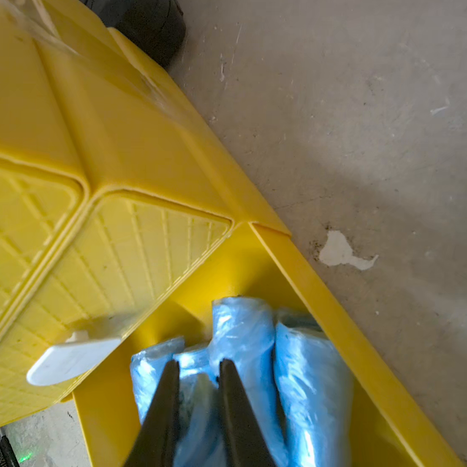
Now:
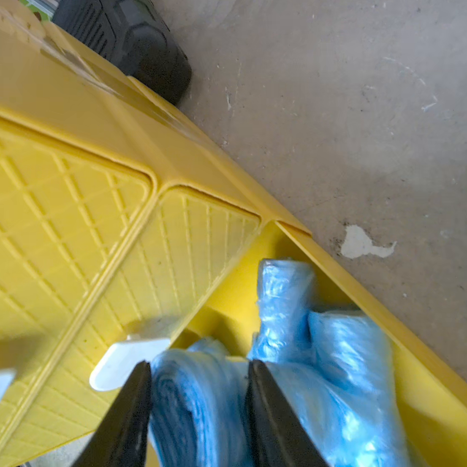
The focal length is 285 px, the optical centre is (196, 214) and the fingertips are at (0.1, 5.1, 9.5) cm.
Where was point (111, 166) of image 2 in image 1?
[14, 168]
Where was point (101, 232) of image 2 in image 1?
[15, 241]
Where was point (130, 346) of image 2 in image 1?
[71, 348]
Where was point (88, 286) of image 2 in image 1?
[9, 295]
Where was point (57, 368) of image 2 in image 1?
out of view
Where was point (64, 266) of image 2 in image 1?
out of view
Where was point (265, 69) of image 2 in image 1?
[266, 39]
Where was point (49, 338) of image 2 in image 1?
out of view
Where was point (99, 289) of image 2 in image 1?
[25, 296]
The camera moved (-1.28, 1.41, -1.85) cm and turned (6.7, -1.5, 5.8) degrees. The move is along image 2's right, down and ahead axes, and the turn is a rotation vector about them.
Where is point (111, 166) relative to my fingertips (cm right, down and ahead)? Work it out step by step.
In image 1: (14, 168)
Lens distortion: small
With the camera's turn undone = (14, 168) rotated by (-6.7, 1.5, -5.8) degrees = (24, 220)
Shift in x = 24 − 111 = -87 px
Pixels from centre = 24 − 196 = -172 px
Depth = (focal length × move right − pixels from centre × move ahead) ÷ shift = (285 × (-1.28) − (-172) × (-1.85)) ÷ (-87) = (-364.8 − 318.2) ÷ (-87) = -683 ÷ (-87) = 7.9 cm
Right of the camera = (x − centre x) × depth ÷ focal length = (111 − 196) × 7.9 ÷ 285 = -2.4 cm
Down from the camera = (y − centre y) × depth ÷ focal length = (166 − 214) × 7.9 ÷ 285 = -1.3 cm
From the fingertips = (right, down, depth) − fingertips = (-2.4, -1.3, 7.9) − (0.1, 5.1, 9.5) = (-2.5, -6.4, -1.6) cm
Between the fingers? no
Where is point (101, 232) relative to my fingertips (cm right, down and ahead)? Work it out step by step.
In image 1: (15, 241)
Lens distortion: small
With the camera's turn undone = (15, 241) rotated by (-6.7, 1.5, -5.8) degrees = (27, 292)
Shift in x = 27 − 101 = -74 px
Pixels from centre = 27 − 196 = -169 px
Depth = (focal length × move right − pixels from centre × move ahead) ÷ shift = (285 × (-1.28) − (-169) × (-1.85)) ÷ (-74) = (-364.8 − 312.65) ÷ (-74) = -677.45 ÷ (-74) = 9.2 cm
Right of the camera = (x − centre x) × depth ÷ focal length = (101 − 196) × 9.2 ÷ 285 = -3.1 cm
Down from the camera = (y − centre y) × depth ÷ focal length = (232 − 214) × 9.2 ÷ 285 = 0.6 cm
From the fingertips = (right, down, depth) − fingertips = (-3.1, 0.6, 9.2) − (0.1, 5.1, 9.5) = (-3.2, -4.5, -0.3) cm
Between the fingers? no
